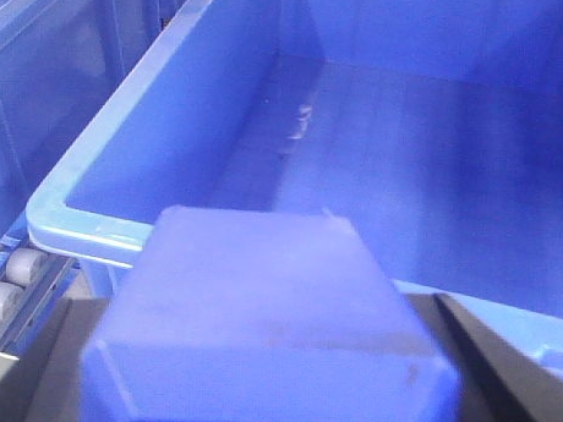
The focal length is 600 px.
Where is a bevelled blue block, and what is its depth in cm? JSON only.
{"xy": [256, 356], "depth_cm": 6.6}
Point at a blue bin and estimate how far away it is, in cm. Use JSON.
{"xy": [403, 75], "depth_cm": 68.0}
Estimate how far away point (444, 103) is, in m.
0.642
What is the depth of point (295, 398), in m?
0.062
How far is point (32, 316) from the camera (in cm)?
47.1
